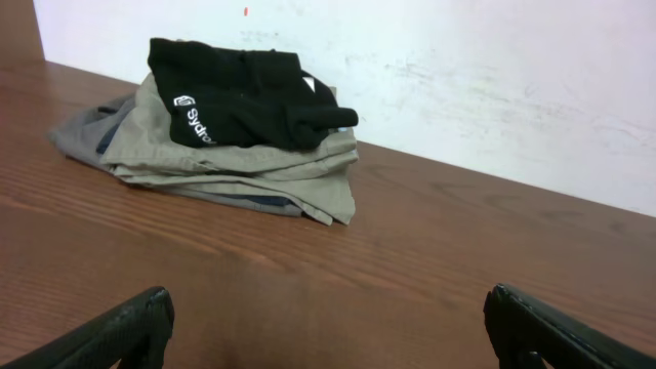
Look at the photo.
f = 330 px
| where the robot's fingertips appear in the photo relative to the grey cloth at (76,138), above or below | Below. |
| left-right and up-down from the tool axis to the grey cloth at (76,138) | Left 28.5 centimeters; down 4.3 centimeters. |
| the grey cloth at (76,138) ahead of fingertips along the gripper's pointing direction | 28.3 centimeters. |
